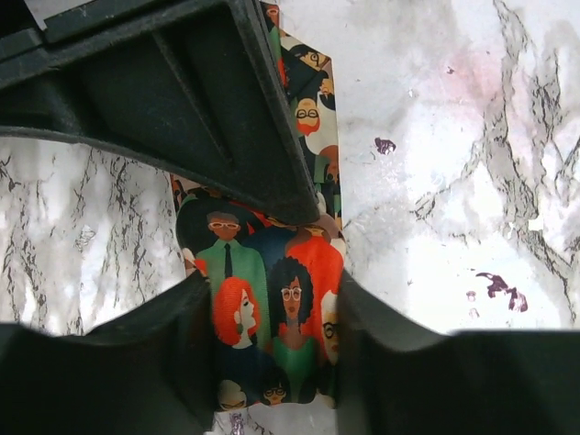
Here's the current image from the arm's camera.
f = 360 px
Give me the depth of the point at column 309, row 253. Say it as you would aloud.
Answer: one hundred sixteen millimetres
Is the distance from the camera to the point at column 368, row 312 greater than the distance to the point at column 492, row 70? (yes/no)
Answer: no
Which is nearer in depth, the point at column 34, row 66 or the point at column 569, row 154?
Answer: the point at column 34, row 66
